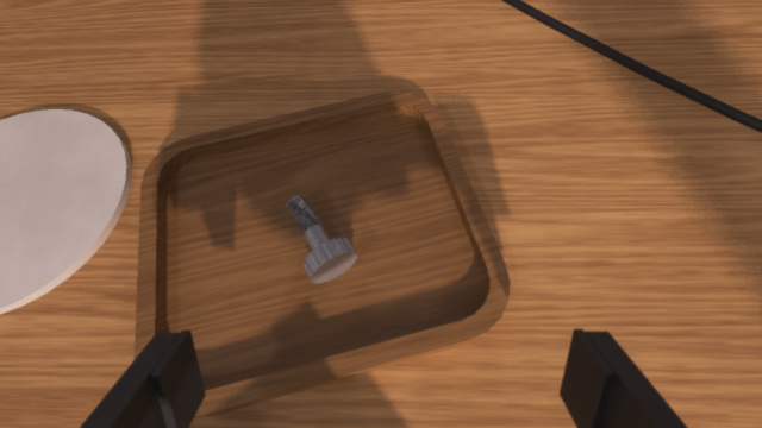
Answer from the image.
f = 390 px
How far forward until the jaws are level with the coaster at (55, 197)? About 80 mm.
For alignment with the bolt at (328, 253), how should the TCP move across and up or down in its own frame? Left: 18 mm and up: 12 mm.
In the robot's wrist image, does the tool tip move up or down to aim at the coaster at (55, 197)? Up.
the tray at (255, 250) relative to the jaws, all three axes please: Left: 50 mm, up: 2 mm and forward: 59 mm.
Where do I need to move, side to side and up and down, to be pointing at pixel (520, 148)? Right: 63 mm and up: 36 mm.
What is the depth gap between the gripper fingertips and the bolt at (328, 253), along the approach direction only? About 38 mm.
